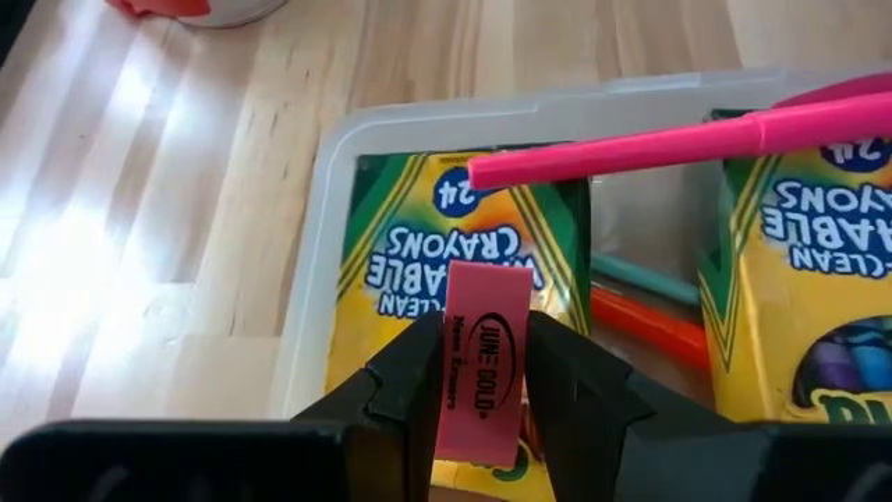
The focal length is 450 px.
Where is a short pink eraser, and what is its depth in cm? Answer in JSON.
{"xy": [488, 287], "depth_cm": 9.7}
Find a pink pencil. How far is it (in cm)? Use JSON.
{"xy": [806, 126], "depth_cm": 10.2}
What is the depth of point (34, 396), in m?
0.189
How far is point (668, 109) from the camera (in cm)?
17.2
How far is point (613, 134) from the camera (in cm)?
17.3
